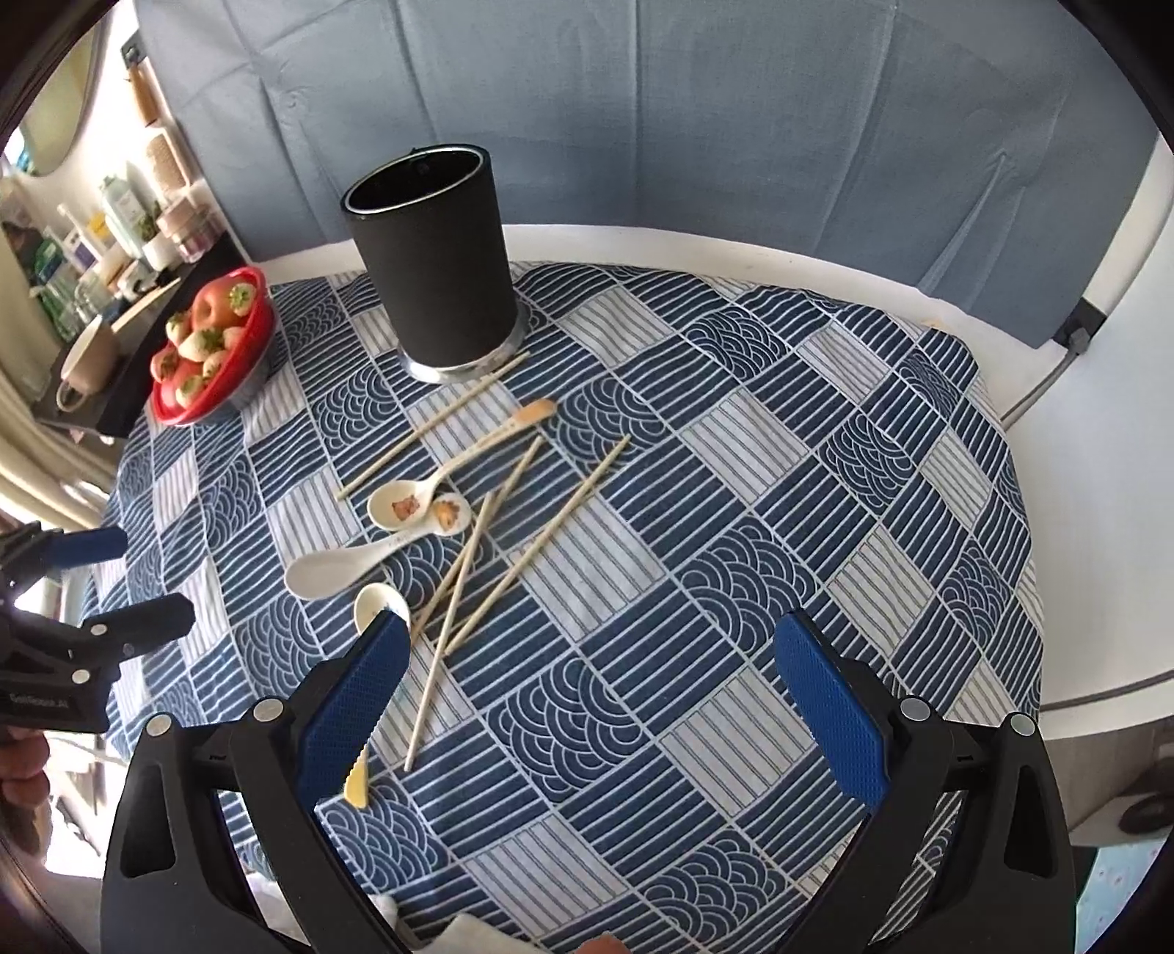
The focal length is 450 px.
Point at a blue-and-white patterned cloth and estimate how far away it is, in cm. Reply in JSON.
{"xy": [621, 770], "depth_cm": 22.4}
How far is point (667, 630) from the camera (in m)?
0.260
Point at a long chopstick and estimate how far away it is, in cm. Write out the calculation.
Position in the image: (580, 494)
Edges: (444, 653), (630, 436)
Size in the image = sqrt((630 - 444)^2 + (653 - 436)^2) = 286 px
Real size: about 19.0 cm
Depth = focal length * real size / size in the image = 450 * 19.0 / 286 = 29.9 cm
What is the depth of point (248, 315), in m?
0.307
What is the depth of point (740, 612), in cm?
26.2
